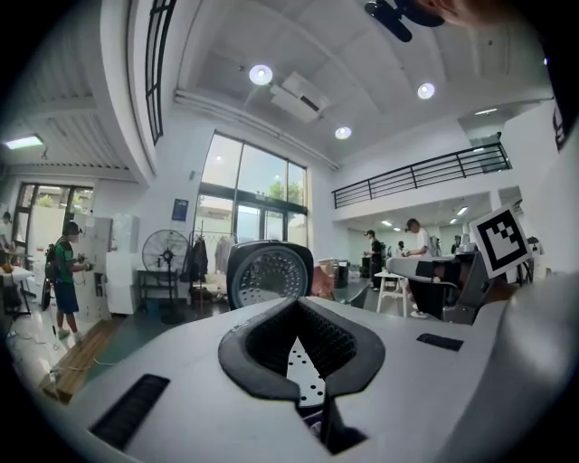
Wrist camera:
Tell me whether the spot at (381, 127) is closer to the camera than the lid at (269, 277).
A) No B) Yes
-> A
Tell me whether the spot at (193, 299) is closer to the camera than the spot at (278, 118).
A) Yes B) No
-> A
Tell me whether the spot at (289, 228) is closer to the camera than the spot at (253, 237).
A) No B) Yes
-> A
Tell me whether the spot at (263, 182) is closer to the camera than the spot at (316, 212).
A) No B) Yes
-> B
